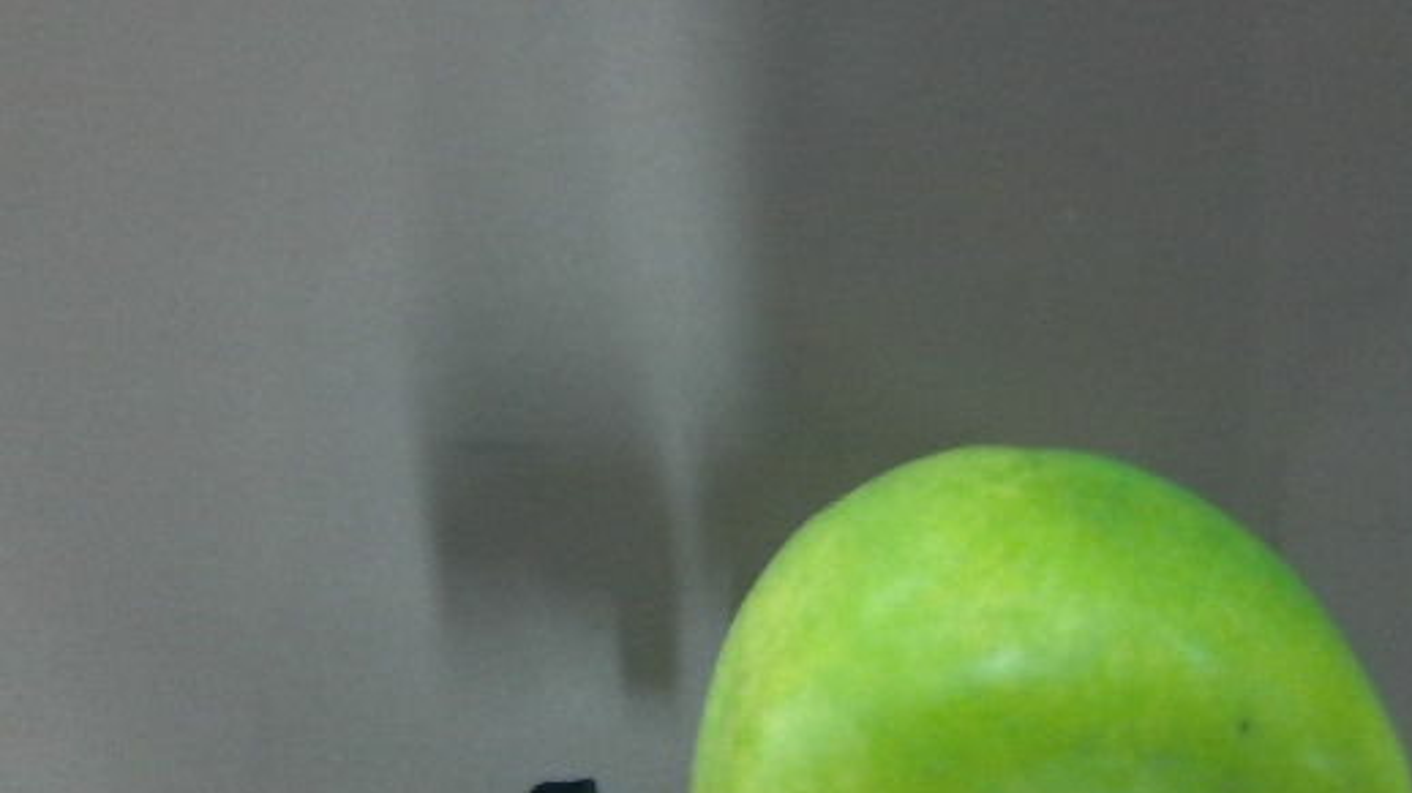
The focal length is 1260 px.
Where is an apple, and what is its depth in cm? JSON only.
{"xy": [1039, 739], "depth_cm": 12.6}
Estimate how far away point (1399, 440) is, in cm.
18.1
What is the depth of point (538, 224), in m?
0.171
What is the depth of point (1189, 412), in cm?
17.9
